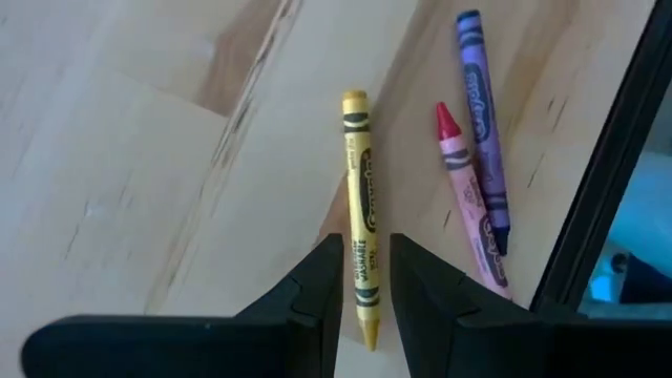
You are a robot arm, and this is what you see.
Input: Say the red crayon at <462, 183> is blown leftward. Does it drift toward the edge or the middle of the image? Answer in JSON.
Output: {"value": "the middle"}
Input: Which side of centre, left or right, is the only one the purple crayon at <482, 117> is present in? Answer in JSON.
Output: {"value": "right"}
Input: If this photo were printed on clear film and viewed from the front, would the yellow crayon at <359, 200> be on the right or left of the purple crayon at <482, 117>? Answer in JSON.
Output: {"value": "left"}
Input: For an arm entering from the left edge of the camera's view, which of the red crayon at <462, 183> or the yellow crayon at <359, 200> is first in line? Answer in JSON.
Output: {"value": "the yellow crayon"}
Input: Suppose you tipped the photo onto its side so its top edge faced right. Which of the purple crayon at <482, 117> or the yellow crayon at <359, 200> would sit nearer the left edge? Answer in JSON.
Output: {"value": "the yellow crayon"}
